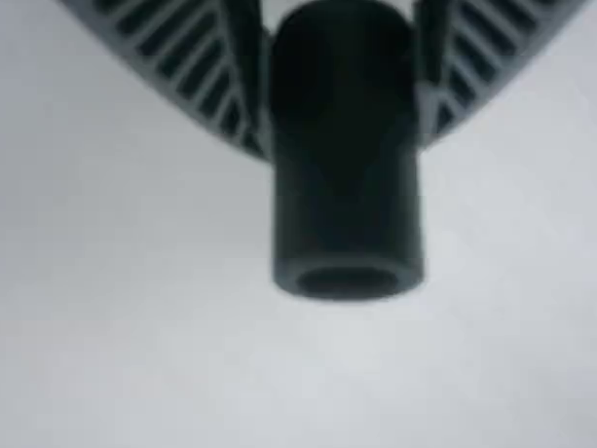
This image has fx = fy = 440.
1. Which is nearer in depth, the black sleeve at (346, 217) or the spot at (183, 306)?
the black sleeve at (346, 217)
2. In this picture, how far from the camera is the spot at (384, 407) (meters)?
0.164 meters
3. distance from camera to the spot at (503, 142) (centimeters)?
21.0 centimeters
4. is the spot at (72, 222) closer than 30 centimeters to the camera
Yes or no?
yes
